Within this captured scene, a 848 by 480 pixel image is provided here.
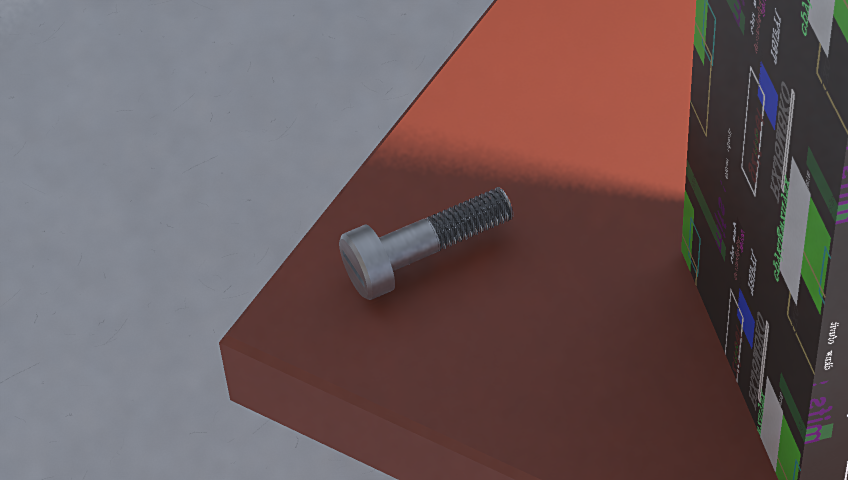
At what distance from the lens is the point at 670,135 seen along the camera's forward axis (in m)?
0.62

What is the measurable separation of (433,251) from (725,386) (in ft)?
0.28

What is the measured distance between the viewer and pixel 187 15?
1.58 metres

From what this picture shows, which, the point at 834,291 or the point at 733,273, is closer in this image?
the point at 834,291

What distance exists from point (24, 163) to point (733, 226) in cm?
102.1

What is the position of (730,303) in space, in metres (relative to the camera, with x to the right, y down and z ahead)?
(0.077, 0.016, 0.557)

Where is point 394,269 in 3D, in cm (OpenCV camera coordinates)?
(-0.8, 0.8, 58.8)

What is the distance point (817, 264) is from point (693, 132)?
0.09 m

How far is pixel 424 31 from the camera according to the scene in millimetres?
1560

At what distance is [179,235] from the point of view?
1.45 m

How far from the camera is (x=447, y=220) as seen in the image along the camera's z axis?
0.59 metres

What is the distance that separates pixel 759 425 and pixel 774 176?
87 millimetres

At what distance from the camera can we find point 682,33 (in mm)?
651

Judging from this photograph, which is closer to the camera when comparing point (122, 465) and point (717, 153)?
point (717, 153)

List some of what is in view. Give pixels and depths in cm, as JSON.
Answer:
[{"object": "bolt", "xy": [417, 240], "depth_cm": 58.7}]

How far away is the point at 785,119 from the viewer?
0.48m

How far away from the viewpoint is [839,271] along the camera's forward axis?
47.0 cm

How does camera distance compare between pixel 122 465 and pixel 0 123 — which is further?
pixel 0 123
